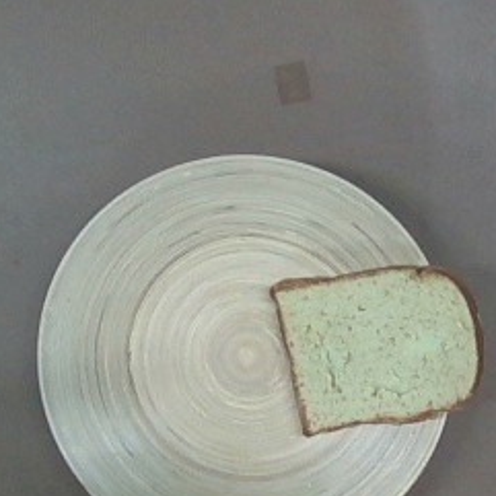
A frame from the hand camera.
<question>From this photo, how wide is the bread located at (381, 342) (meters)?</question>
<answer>Probably around 0.141 m.</answer>
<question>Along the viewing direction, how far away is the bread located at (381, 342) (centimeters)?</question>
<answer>It's roughly 56.2 cm from the lens.</answer>
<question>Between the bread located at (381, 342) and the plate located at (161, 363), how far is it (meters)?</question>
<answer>Just about 0.172 m.</answer>
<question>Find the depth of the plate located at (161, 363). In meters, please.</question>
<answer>0.605 m.</answer>
